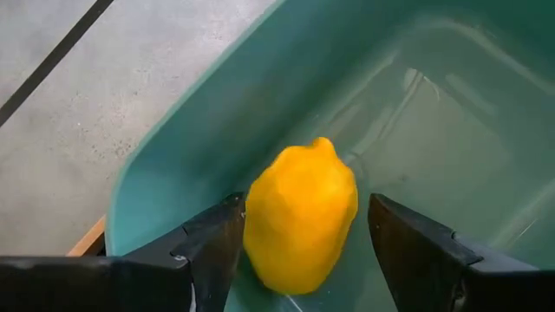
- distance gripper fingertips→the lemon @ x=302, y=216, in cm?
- Approximately 0.8 centimeters
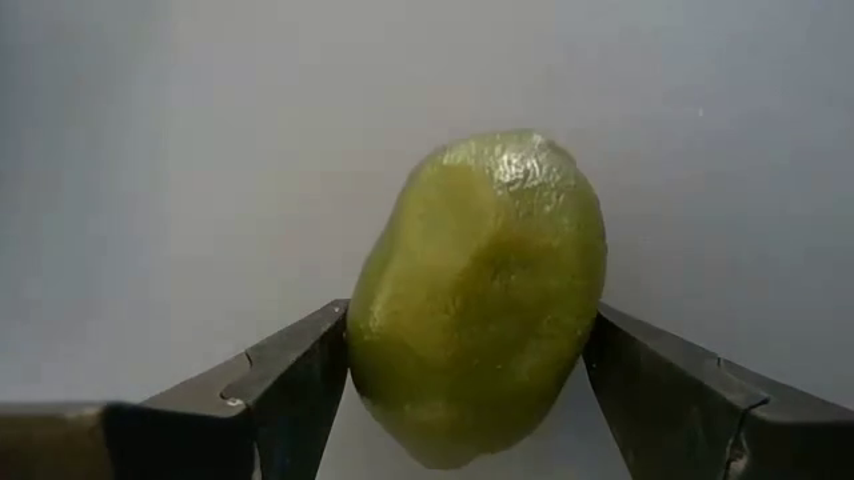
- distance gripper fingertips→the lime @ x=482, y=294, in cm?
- Approximately 3.3 centimeters
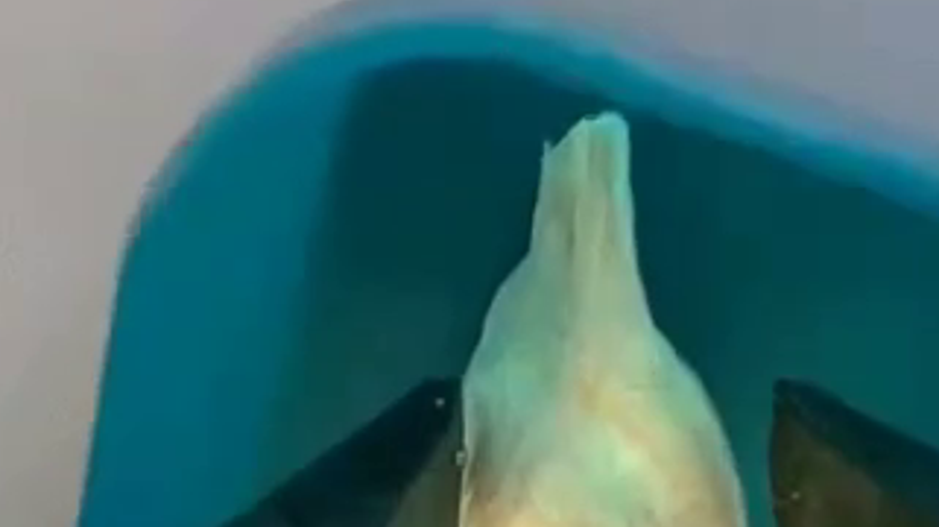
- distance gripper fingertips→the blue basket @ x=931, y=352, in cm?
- Approximately 6.7 centimeters
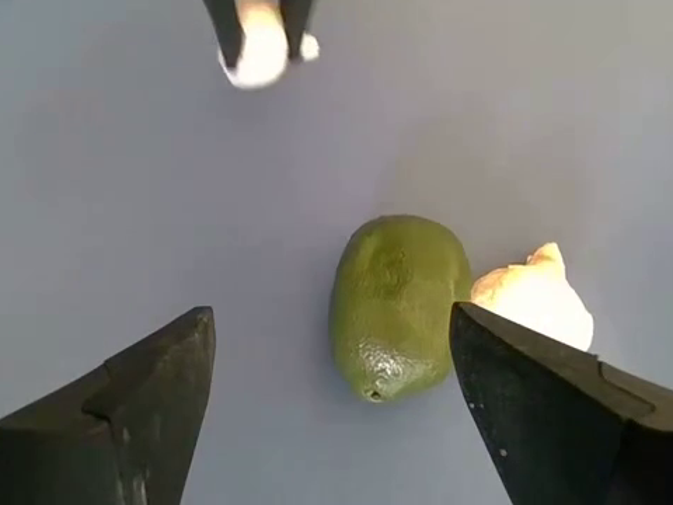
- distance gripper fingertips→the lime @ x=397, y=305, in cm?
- Approximately 4.8 centimeters
